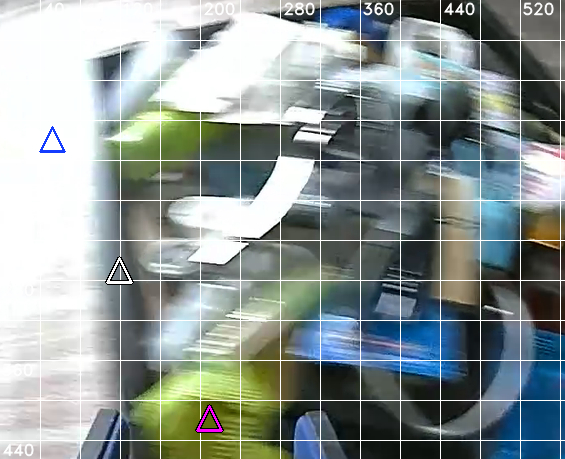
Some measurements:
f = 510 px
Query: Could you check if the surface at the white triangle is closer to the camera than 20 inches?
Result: Yes.
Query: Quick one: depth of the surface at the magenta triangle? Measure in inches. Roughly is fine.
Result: Approximately 7 inches.
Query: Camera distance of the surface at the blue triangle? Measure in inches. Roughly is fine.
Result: Its depth is about 13 inches.
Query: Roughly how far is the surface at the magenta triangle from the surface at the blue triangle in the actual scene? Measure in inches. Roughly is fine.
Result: It's about 10 inches.
